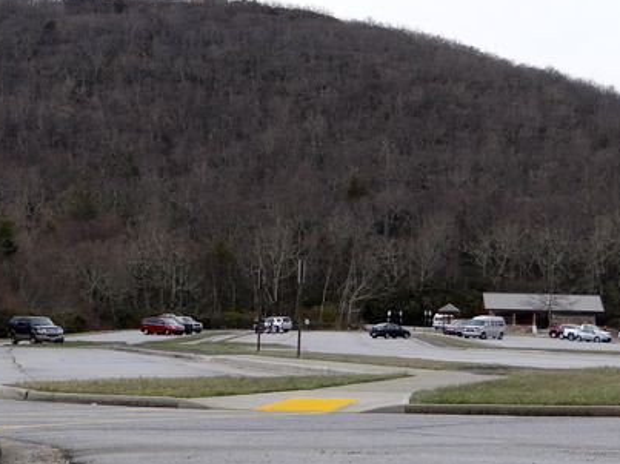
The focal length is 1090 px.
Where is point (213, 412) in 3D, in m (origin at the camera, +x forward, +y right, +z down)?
(17.58, -1.57, 2.93)

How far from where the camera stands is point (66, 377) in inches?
1053

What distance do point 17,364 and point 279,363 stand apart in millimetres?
8581

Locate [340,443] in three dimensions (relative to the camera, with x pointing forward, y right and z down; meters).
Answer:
(13.20, 0.38, 2.59)

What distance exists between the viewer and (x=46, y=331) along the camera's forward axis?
59.1 metres

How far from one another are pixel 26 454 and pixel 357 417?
590 cm

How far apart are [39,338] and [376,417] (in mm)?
45090

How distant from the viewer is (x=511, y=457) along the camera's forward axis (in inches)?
465

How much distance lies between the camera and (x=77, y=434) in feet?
46.7

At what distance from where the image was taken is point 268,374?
98.6 feet

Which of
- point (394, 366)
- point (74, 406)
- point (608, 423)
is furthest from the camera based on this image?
point (394, 366)

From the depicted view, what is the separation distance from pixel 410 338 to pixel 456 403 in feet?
192

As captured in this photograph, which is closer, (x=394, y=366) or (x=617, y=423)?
(x=617, y=423)

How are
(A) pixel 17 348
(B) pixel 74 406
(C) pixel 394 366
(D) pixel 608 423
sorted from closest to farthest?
(D) pixel 608 423
(B) pixel 74 406
(C) pixel 394 366
(A) pixel 17 348

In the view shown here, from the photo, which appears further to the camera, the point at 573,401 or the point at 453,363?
the point at 453,363

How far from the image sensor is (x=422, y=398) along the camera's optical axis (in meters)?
18.7

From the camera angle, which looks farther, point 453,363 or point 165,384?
point 453,363

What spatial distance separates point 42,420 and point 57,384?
229 inches

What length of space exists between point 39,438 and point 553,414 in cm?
820

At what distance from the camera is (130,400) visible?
19167mm

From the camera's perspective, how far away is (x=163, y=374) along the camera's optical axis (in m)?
28.8

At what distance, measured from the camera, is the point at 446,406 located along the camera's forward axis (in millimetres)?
17776

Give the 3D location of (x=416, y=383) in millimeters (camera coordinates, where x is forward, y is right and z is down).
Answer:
(23209, 2285, 3264)
